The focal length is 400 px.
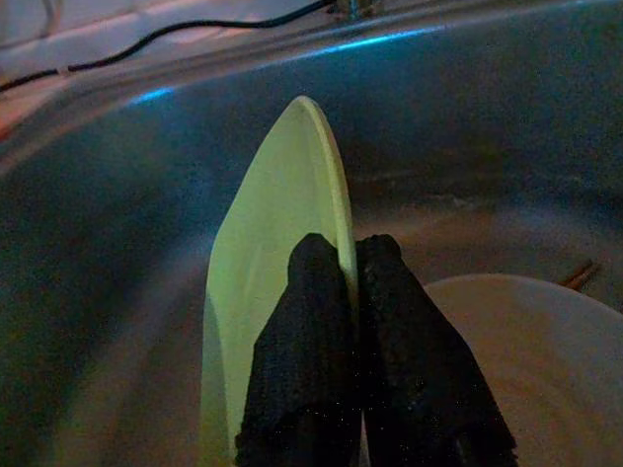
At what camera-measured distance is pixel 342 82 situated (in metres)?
0.30

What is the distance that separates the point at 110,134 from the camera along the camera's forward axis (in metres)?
0.32

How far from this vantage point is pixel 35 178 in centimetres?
28.9

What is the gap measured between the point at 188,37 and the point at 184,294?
0.25 m

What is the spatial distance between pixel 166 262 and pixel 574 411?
34.2 centimetres

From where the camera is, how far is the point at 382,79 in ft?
0.98

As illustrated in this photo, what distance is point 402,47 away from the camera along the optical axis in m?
0.28

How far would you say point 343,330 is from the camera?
6.6cm

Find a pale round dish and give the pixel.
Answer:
(530,372)

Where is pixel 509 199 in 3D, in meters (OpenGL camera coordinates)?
(0.171, 0.029, -0.338)

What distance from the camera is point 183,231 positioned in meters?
0.38

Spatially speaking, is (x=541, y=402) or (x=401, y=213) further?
(x=401, y=213)

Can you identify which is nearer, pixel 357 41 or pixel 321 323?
pixel 321 323

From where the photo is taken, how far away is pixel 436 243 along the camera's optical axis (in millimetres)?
358

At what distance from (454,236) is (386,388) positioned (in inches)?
12.49

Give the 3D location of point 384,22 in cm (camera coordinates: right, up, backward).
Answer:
(5.4, 15.6, -28.9)

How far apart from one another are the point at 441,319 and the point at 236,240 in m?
0.18

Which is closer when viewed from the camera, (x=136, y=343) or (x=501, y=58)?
(x=501, y=58)
